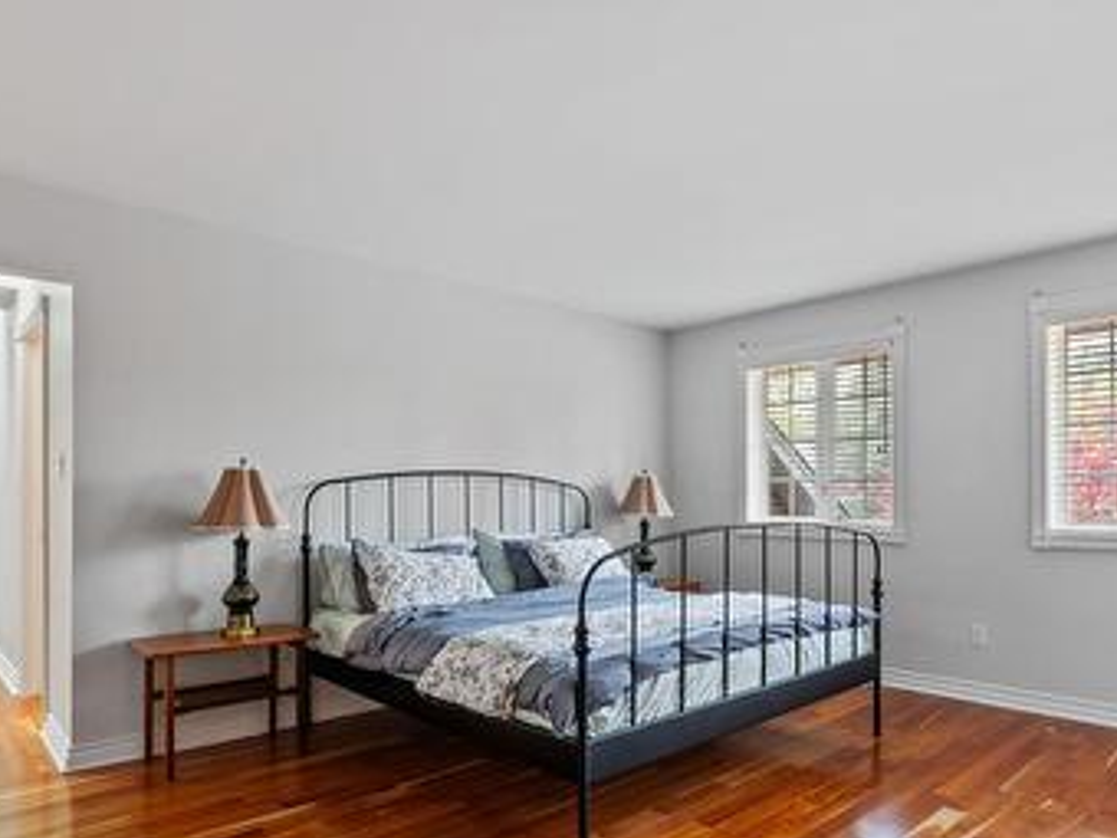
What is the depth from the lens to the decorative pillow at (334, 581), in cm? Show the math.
Edges: (330, 542), (341, 611)
Physical size across the line of sight: about 34.6 cm
Size in the image = sqrt((341 - 330)^2 + (611 - 542)^2) = 70 px
Focal length: about 760 px
Distance = focal length * physical size / size in the image = 760 * 34.6 / 70 = 375.7 cm
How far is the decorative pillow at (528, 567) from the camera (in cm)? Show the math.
Edges: (518, 536), (532, 590)
Physical size across the line of sight: about 31.6 cm
Size in the image = sqrt((532 - 518)^2 + (590 - 536)^2) = 56 px
Distance = focal length * physical size / size in the image = 760 * 31.6 / 56 = 428.9 cm
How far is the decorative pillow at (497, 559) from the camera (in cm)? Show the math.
Edges: (484, 531), (502, 594)
Physical size across the line of sight: about 37.7 cm
Size in the image = sqrt((502 - 484)^2 + (594 - 531)^2) = 66 px
Distance = focal length * physical size / size in the image = 760 * 37.7 / 66 = 434.1 cm
